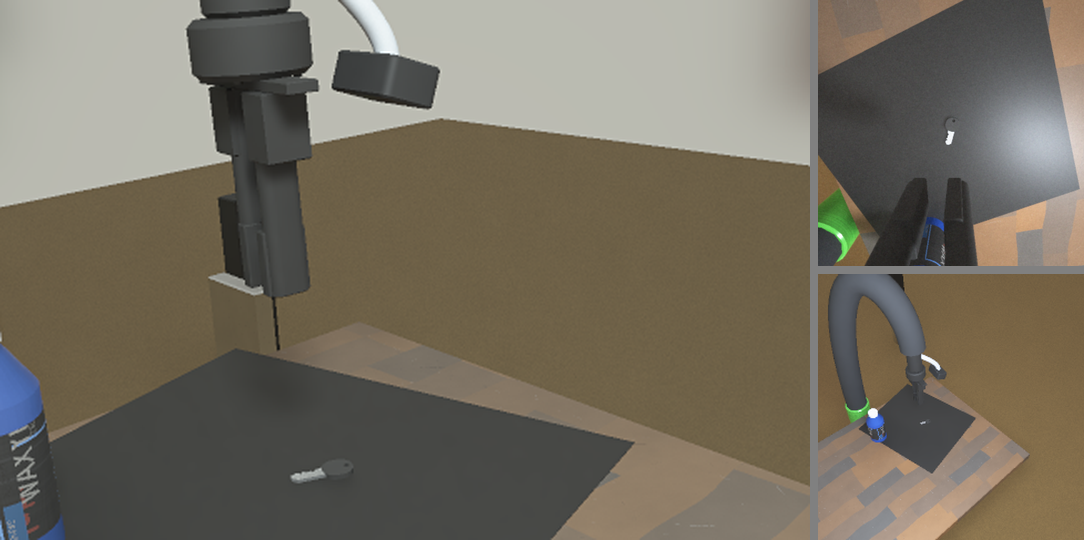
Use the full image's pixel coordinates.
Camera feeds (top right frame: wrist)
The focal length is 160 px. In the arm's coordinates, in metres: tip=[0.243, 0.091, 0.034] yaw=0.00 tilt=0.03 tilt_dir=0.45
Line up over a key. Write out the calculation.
Key: at (951, 128)
Spot straight below the gripper: (945, 141)
Offset right in the image ≈ 0.009 m
Offset up in the image ≈ 0.020 m
Image right, in the arm's axes = (cos(yaw), sin(yaw)) = (cos(0.00), sin(0.00)) = (1.000, 0.000)
Image up, in the arm's axes = (-sin(yaw), cos(yaw)) = (0.000, 1.000)
Move = offset right * image right + offset up * image up = 0.009 * (1.000, 0.000) + 0.020 * (0.000, 1.000) = (0.009, 0.020) m
Target = tip + move = (0.243, 0.091) + (0.009, 0.020) = (0.252, 0.111) m
Length of the move = sqrt(0.009^2 + 0.020^2) = 0.022 m
Lined up before moving (within 0.02 m)? 0.022 >= 0.02, so no
